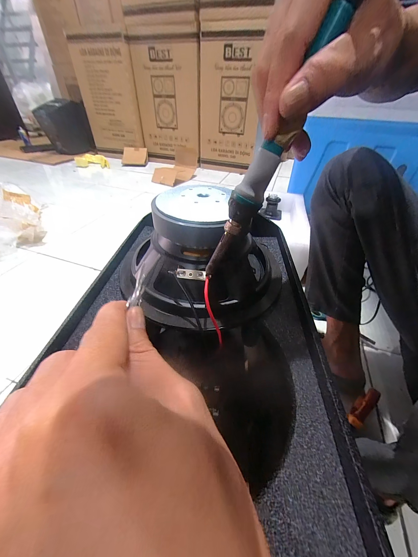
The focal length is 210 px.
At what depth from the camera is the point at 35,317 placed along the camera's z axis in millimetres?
625

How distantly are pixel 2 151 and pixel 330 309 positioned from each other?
279.7cm

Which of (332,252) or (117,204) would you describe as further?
(117,204)

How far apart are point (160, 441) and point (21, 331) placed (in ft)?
2.419

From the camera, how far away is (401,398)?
1.674 feet

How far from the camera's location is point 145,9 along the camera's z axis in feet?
4.305

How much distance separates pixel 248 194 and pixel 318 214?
352 mm

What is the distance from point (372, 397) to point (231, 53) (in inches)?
80.52

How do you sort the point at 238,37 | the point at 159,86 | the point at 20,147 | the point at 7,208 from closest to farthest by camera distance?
the point at 7,208, the point at 238,37, the point at 159,86, the point at 20,147

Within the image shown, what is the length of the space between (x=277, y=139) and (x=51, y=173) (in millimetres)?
2104

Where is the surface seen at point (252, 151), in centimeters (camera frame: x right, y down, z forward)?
(36.1, -106.4, 177.2)

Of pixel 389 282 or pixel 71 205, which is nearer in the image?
pixel 389 282

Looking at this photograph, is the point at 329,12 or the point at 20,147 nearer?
the point at 329,12

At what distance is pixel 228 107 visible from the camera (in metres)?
1.558

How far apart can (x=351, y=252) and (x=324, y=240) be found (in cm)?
5.5

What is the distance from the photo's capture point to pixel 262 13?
1.329 metres

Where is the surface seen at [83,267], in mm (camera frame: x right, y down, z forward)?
(-473, -43, 795)

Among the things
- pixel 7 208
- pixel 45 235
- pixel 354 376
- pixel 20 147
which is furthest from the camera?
pixel 20 147

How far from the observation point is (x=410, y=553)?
0.322 metres

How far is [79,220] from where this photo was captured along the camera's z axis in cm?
102.0

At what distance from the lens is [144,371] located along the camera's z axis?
9.6 cm

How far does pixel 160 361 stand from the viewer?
0.102 meters

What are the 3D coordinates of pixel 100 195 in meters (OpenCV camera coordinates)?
(-0.650, -0.494, 1.263)
